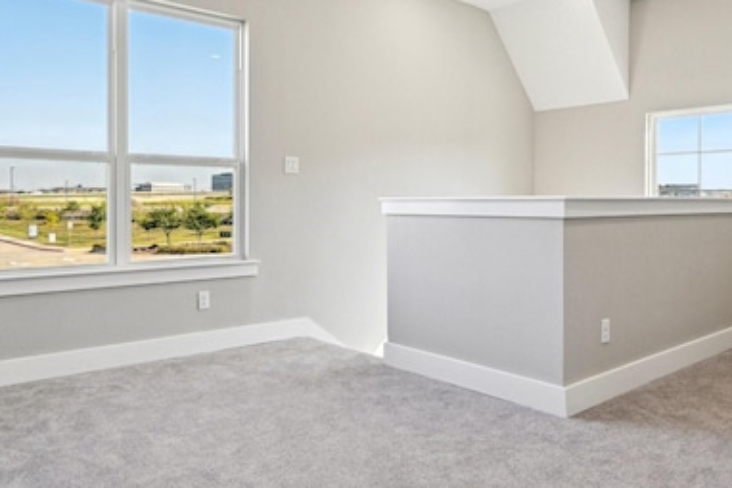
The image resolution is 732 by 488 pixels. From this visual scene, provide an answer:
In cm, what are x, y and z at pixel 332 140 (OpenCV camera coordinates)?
(-25, -78, 478)

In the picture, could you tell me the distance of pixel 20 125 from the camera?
3.50m

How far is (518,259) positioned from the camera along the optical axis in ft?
10.2

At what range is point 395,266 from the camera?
381cm

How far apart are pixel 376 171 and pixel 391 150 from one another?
246 mm

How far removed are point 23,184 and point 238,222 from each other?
1.33 metres

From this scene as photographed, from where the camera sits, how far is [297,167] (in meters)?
4.57

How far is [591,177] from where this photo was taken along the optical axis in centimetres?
604

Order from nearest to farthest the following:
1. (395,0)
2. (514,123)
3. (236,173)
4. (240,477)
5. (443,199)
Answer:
(240,477) → (443,199) → (236,173) → (395,0) → (514,123)

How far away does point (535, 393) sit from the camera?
3016 millimetres

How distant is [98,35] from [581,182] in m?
4.36

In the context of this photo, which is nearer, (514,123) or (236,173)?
(236,173)

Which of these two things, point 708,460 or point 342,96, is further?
point 342,96

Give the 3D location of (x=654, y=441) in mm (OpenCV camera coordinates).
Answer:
(1152, 782, 2637)

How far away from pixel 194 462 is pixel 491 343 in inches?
59.7

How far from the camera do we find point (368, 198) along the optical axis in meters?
5.05

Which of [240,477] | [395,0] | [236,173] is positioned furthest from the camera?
[395,0]

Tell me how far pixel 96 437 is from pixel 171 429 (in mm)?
293

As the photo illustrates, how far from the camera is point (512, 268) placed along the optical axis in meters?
3.13

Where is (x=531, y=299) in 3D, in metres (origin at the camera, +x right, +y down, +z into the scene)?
(0.77, 0.25, 3.04)

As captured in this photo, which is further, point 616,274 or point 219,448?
point 616,274

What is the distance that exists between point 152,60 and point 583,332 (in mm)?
2969

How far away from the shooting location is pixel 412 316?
12.1 ft
